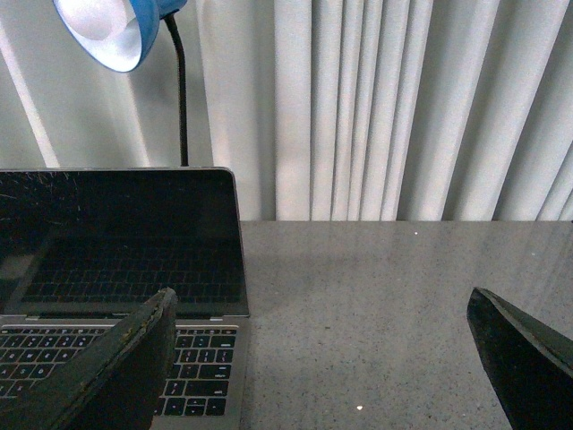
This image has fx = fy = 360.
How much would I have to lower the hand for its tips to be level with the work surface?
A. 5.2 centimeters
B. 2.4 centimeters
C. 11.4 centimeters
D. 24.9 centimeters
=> D
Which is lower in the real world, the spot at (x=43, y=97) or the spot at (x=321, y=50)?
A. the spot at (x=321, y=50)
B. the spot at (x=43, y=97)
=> B
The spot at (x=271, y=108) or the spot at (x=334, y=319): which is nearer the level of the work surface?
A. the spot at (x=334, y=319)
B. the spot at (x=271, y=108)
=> A
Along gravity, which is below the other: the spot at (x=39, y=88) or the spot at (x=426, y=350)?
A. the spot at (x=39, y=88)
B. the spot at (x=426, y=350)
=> B
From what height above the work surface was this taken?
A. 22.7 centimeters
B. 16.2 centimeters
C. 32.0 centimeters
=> C
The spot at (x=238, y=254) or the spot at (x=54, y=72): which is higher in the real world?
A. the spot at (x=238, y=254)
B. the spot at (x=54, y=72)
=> B
